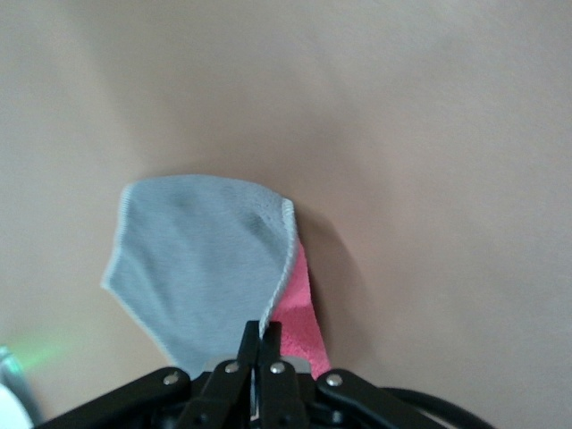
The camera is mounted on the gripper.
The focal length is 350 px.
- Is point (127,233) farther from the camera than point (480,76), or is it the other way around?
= point (127,233)
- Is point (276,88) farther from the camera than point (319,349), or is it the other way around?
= point (276,88)
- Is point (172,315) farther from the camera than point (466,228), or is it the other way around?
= point (172,315)
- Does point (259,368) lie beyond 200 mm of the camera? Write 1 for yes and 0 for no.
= 0
